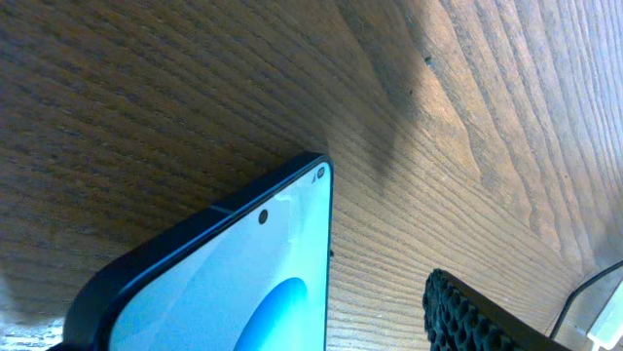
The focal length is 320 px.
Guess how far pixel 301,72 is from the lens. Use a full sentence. In this image, the depth of pixel 301,72 is roughly 9.0cm.
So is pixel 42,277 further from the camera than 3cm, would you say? Yes
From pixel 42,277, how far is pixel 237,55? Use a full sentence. The segment joining pixel 42,277 and pixel 237,55 has a length of 7.1cm.
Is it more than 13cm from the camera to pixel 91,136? No
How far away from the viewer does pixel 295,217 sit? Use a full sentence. Along the camera's viewing axis, pixel 295,217 is 8.8cm out.
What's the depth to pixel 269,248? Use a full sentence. The z-distance from the camera to pixel 269,248 is 8.0cm.
